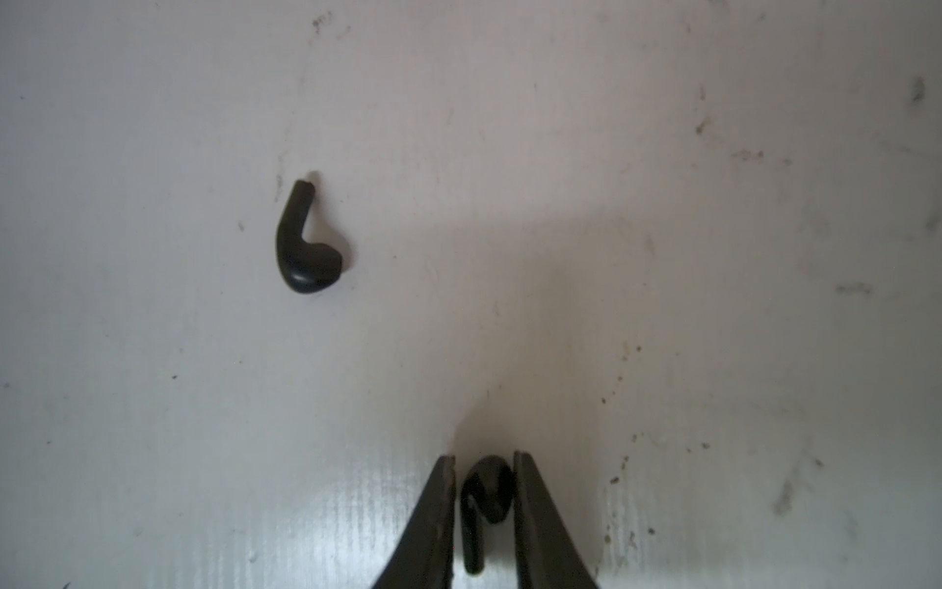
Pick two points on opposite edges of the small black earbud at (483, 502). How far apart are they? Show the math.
Actual size ≈ 2.8 cm
Edge pixels: (464, 551), (502, 458)
Size in the image = √((502 - 464)² + (551 - 458)²) = 100 px
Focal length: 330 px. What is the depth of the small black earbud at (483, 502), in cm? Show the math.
Depth = focal length · actual size / size in the image = 330 · 2.8 / 100 = 9.2 cm
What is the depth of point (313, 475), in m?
0.101
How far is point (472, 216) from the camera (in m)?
0.100
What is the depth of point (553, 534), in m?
0.068
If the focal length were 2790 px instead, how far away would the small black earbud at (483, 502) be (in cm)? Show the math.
Depth = focal length · actual size / size in the image = 2790 · 2.8 / 100 = 78.1 cm
